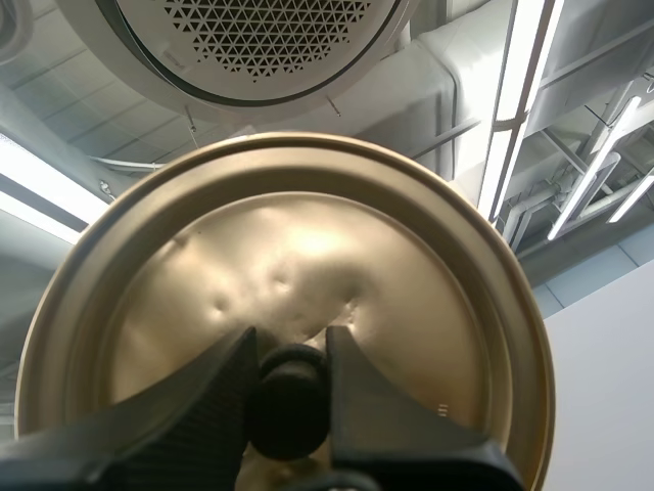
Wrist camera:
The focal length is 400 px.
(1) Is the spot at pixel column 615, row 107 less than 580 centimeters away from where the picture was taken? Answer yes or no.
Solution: Yes.
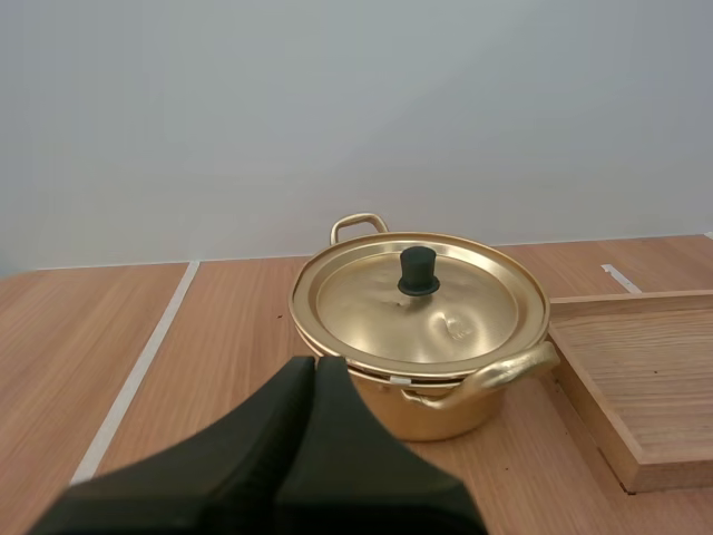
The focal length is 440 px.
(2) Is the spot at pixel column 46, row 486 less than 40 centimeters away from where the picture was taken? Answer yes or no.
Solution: Yes.
